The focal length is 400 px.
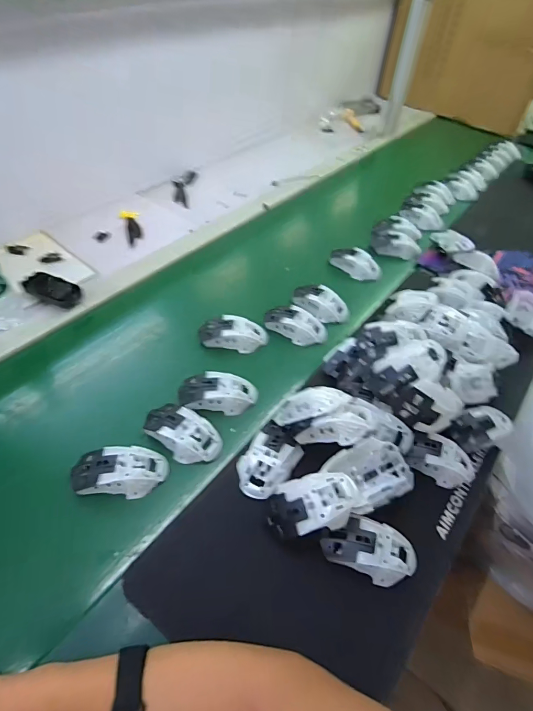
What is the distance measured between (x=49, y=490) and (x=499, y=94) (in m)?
1.89

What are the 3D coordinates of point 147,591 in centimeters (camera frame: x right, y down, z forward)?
(-13.3, 26.7, 43.4)

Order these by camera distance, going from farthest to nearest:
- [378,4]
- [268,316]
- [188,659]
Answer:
[378,4] > [268,316] > [188,659]

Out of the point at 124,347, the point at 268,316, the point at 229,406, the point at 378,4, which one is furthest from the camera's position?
the point at 378,4

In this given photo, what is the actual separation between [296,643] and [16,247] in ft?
2.85

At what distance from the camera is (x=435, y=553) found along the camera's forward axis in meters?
0.48

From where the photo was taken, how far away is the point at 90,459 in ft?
1.70

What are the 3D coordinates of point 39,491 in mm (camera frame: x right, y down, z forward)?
(-439, 268, 770)

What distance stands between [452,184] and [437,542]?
1.02 metres

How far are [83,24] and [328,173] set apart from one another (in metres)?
0.65

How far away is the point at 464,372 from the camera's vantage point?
0.60 meters

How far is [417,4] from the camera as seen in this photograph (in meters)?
1.17

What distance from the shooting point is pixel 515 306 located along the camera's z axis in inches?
30.77

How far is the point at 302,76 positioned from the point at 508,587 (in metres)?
1.58

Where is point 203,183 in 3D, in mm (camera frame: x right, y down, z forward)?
(-165, -450, 1090)

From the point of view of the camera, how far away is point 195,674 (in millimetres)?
334

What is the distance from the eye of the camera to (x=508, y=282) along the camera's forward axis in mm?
867

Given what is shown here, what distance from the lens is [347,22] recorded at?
1.37m

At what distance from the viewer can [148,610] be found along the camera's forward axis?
16.77 inches

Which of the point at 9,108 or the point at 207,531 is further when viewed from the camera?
the point at 9,108

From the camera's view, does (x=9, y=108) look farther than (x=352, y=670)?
Yes

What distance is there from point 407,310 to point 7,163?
826 mm
